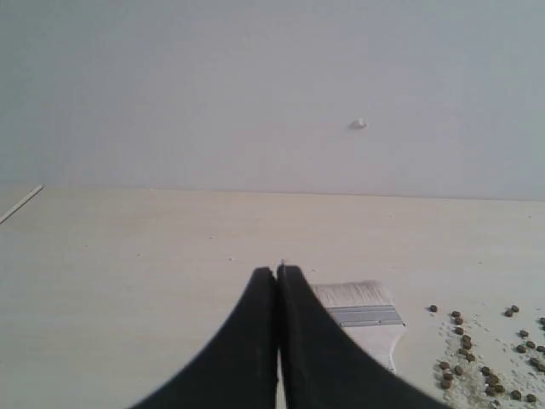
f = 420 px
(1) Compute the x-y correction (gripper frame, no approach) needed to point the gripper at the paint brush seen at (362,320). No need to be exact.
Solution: 4 inches to the right, 8 inches down
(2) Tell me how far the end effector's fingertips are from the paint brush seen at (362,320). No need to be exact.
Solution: 13 inches
